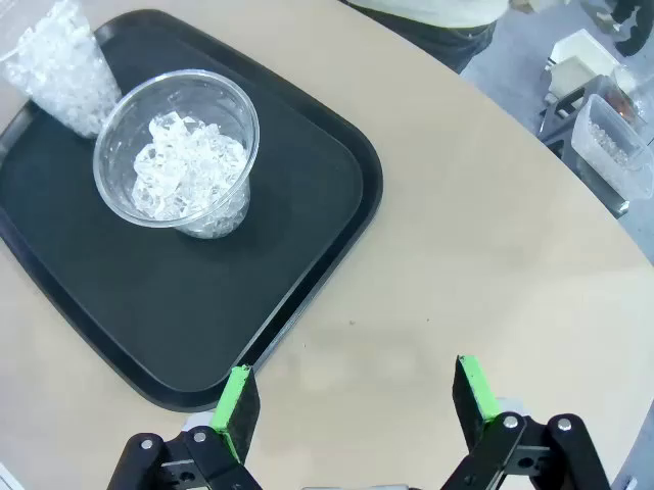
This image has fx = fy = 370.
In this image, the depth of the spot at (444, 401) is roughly 254 millimetres.
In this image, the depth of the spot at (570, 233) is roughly 271 millimetres.
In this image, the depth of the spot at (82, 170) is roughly 290 millimetres.
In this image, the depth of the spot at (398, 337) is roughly 263 millimetres.
